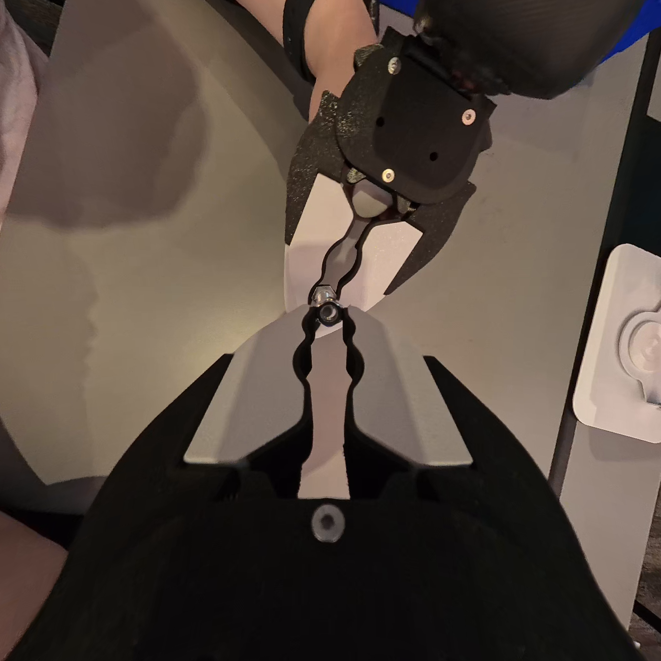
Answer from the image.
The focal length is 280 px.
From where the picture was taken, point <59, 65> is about 22.6cm away.
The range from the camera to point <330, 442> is 27.8cm.
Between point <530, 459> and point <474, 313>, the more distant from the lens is point <474, 313>.
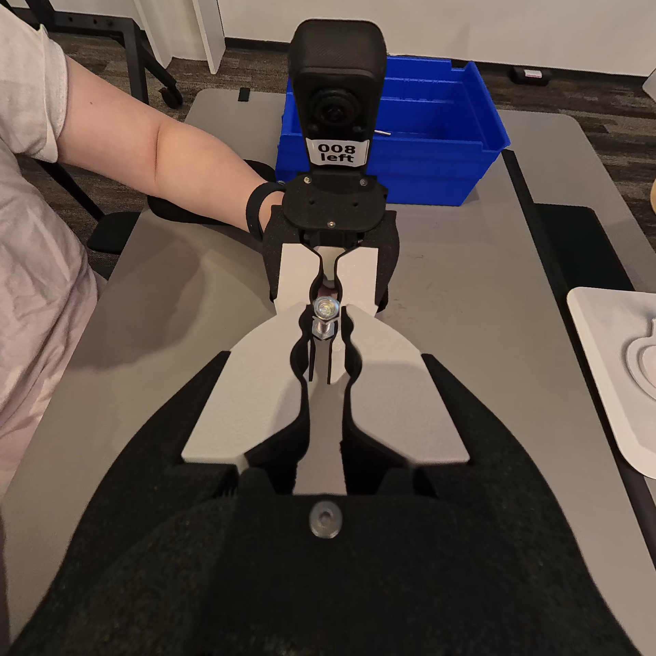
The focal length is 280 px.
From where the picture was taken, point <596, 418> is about 29.8cm away.
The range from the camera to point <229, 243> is 38.1cm.
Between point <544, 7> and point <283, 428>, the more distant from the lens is point <544, 7>.
